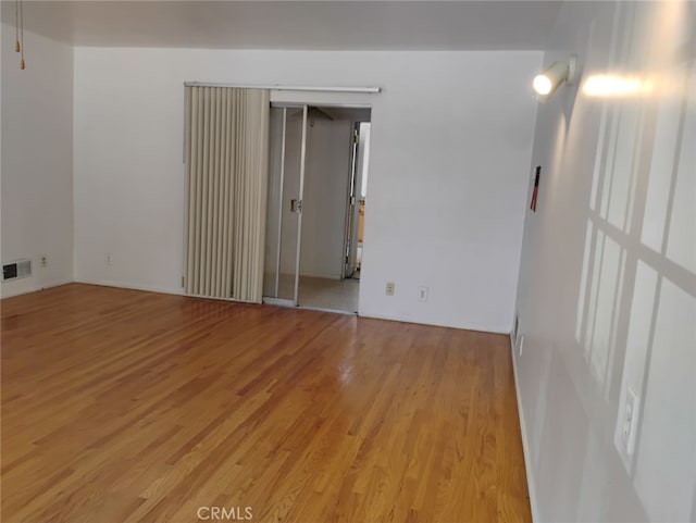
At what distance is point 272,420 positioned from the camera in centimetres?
275

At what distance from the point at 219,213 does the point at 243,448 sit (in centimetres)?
319

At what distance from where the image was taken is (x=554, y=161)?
2.80m

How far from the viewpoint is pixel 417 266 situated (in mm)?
4852

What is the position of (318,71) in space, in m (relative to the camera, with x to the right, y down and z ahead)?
(-0.29, -1.85, 4.85)

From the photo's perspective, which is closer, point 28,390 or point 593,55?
point 593,55

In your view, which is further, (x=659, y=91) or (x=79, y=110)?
(x=79, y=110)

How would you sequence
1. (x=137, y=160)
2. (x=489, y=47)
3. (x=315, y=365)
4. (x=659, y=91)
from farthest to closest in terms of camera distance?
(x=137, y=160), (x=489, y=47), (x=315, y=365), (x=659, y=91)

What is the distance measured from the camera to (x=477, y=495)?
2186 mm

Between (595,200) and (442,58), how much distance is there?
3414 millimetres

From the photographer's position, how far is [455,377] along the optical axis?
3.56 meters

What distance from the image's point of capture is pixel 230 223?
5.17 metres

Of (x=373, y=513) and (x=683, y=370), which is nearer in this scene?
(x=683, y=370)

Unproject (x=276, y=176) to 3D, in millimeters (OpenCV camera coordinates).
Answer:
(-756, -900, 5301)

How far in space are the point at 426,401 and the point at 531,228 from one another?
1.57 meters

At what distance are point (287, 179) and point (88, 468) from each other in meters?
4.36

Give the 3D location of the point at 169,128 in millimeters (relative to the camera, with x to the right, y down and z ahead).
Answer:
(-1888, -1400, 5273)

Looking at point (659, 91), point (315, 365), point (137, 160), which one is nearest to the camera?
point (659, 91)

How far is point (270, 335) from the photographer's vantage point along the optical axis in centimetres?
426

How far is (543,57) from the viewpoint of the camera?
433cm

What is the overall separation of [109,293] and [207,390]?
2.91 m

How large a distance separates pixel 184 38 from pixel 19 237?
8.38ft

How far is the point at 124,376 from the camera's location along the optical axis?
3.22m
